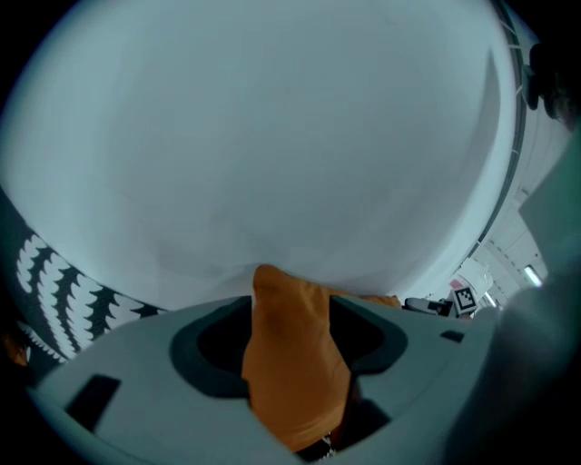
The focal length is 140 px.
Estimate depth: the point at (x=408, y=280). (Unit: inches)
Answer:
12.6 in.
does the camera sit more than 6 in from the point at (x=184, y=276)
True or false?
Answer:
False.
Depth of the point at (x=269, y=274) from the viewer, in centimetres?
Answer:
12.0 cm.
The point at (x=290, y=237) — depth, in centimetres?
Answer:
10.6 cm.
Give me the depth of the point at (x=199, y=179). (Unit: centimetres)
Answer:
6.5 cm.
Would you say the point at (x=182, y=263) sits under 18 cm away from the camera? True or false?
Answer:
True.
